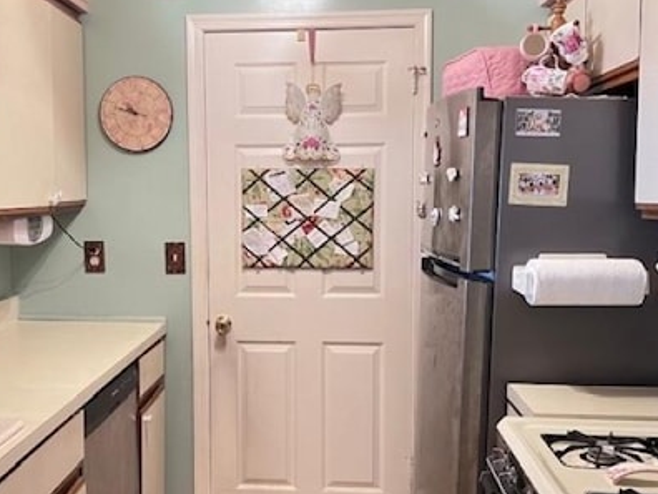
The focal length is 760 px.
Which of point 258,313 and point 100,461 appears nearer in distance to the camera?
point 100,461

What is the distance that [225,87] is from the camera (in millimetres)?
2918

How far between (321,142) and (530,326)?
1.20 metres

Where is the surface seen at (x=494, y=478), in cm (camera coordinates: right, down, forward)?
(39, 55, 183)

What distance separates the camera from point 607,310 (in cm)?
204

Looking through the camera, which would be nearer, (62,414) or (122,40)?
(62,414)

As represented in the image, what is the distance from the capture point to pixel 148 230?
9.70 feet

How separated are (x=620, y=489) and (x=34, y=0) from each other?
85.4 inches

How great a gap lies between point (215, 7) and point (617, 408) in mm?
2005

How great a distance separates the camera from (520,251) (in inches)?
78.7

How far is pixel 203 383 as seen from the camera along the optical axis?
2.98 m

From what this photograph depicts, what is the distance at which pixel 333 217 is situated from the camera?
2.94 metres

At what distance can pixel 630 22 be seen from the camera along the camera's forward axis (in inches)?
82.2

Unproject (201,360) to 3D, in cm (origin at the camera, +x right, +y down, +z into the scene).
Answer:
(-51, 45, 297)

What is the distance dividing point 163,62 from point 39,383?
4.67 feet

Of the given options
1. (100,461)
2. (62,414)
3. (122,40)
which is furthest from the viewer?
(122,40)

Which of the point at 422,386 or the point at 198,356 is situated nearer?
the point at 422,386

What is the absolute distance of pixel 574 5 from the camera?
2609mm

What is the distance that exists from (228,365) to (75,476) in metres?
1.11

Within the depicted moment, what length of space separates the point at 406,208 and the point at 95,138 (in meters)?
1.24

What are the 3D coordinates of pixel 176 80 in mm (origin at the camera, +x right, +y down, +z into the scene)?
(-590, -643, 2909)

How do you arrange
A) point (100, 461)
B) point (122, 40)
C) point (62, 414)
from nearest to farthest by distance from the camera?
point (62, 414) → point (100, 461) → point (122, 40)

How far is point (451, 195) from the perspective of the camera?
2.18m
